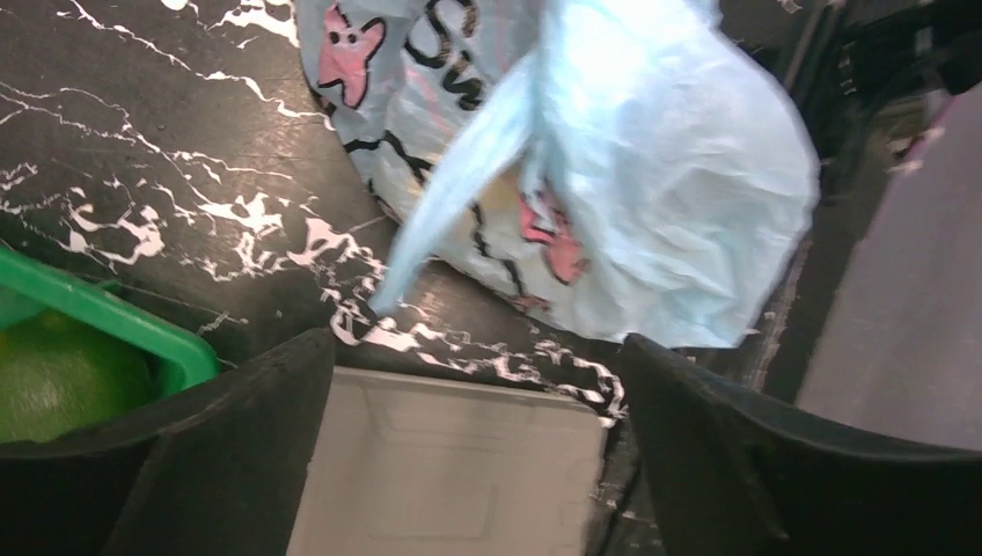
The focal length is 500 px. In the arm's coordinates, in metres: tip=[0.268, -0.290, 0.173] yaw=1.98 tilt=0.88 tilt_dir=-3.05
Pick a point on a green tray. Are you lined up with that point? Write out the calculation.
Green tray: at (38, 289)
Spot straight below the gripper: (386, 299)
Gap right in the image ~ -0.140 m
Gap up in the image ~ 0.013 m
Image right, in the arm's axes = (cos(yaw), sin(yaw)) = (cos(1.98), sin(1.98)) = (-0.398, 0.917)
Image up, in the arm's axes = (-sin(yaw), cos(yaw)) = (-0.917, -0.398)
Move = gap right * image right + gap up * image up = -0.140 * (-0.398, 0.917) + 0.013 * (-0.917, -0.398) = (0.044, -0.134) m
New position = tip + move = (0.268, -0.290) + (0.044, -0.134) = (0.312, -0.424) m
Distance to move = sqrt(0.044**2 + (-0.134)**2) = 0.141 m
Lined up (within 0.02 m)? 0.141 >= 0.02, so no
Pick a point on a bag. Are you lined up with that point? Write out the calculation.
Bag: at (615, 194)
Spot straight below the gripper: (386, 299)
Gap right in the image ~ 0.060 m
Gap up in the image ~ 0.048 m
Image right, in the arm's axes = (cos(yaw), sin(yaw)) = (cos(1.98), sin(1.98)) = (-0.398, 0.917)
Image up, in the arm's axes = (-sin(yaw), cos(yaw)) = (-0.917, -0.398)
Move = gap right * image right + gap up * image up = 0.060 * (-0.398, 0.917) + 0.048 * (-0.917, -0.398) = (-0.068, 0.036) m
New position = tip + move = (0.268, -0.290) + (-0.068, 0.036) = (0.200, -0.254) m
Distance to move = sqrt((-0.068)**2 + 0.036**2) = 0.077 m
Lined up (within 0.02 m)? 0.077 >= 0.02, so no
